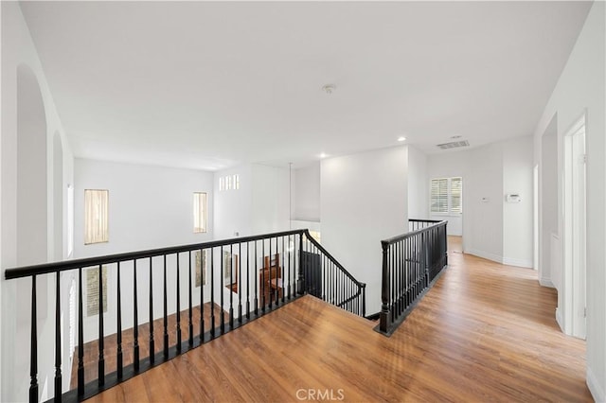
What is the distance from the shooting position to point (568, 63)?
90.4 inches

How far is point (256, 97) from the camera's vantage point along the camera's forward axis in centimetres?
306

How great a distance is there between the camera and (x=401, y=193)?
559 cm

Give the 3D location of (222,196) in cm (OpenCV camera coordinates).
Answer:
(-334, -22, 958)

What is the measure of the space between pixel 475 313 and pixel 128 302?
9604 millimetres

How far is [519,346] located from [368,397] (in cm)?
184

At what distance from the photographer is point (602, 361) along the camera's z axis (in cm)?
157

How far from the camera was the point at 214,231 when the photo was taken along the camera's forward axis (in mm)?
9984

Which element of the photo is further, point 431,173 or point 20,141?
point 431,173

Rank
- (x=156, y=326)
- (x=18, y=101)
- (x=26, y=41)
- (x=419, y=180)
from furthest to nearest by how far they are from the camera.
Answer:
(x=156, y=326), (x=419, y=180), (x=18, y=101), (x=26, y=41)

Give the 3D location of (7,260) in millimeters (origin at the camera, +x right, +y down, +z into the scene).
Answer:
(-1882, 376, 1475)

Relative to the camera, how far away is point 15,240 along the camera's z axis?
5.35 feet

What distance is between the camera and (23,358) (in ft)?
7.48

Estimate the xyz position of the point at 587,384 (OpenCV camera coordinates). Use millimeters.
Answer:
(2236, 1440, 1822)

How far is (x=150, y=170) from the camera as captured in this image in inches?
328

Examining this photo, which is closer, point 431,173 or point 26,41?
point 26,41

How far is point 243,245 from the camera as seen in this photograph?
863 cm

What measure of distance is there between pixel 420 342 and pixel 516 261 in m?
4.66

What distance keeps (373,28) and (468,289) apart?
4.10 meters

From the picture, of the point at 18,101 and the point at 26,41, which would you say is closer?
the point at 26,41

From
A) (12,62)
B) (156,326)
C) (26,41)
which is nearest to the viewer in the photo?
(12,62)

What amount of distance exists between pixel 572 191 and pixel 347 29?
2.87m

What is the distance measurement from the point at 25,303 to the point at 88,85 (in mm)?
2478
